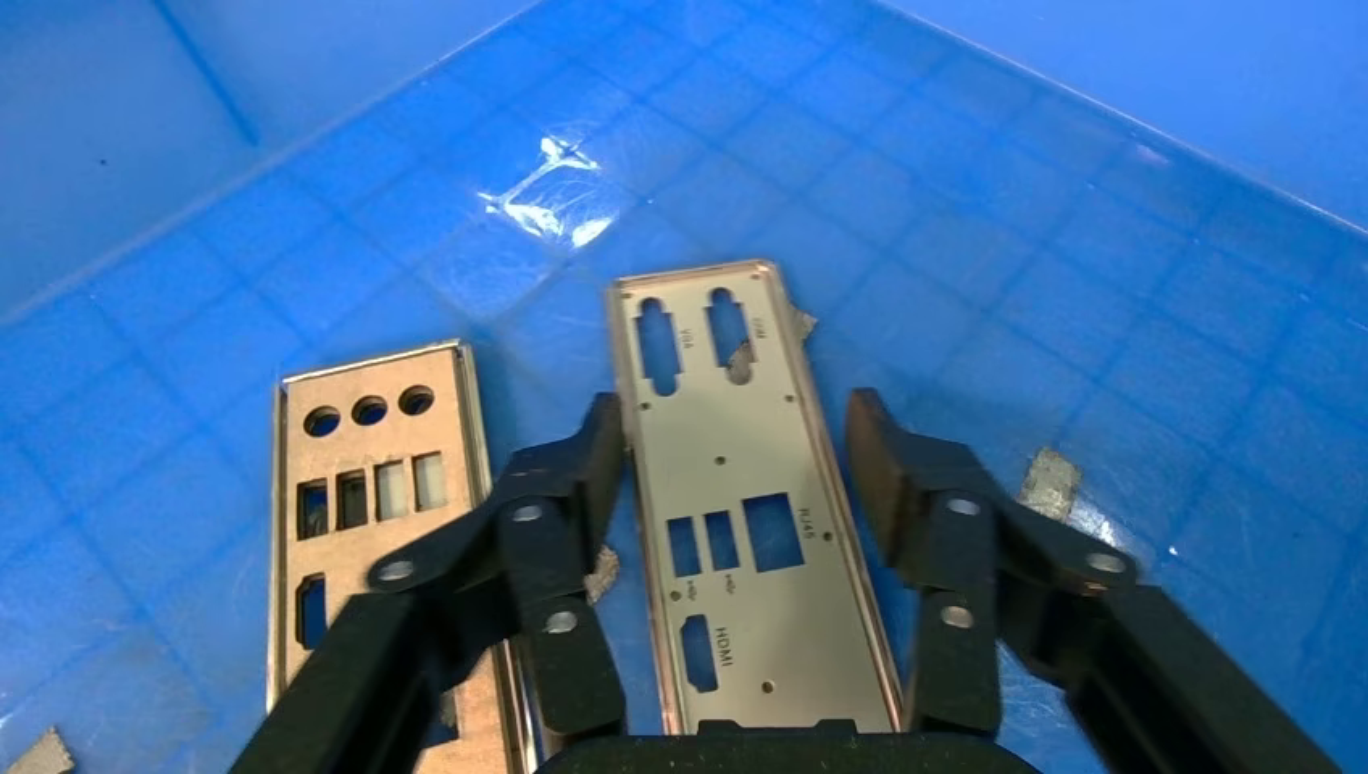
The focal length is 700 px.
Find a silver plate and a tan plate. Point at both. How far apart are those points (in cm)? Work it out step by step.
Silver plate: pixel (750, 518), depth ≈ 16.4 cm
Tan plate: pixel (365, 500), depth ≈ 16.0 cm
Difference in the image plane ≈ 8.8 cm
Depth difference = 16.4 - 16.0 = 0.4 cm
Distance = √(difference in the image plane² + depth difference²) = √(8.8² + 0.4²) = 8.8 cm
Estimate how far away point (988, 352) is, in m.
0.182
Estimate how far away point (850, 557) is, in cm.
15.8
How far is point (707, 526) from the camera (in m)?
0.163
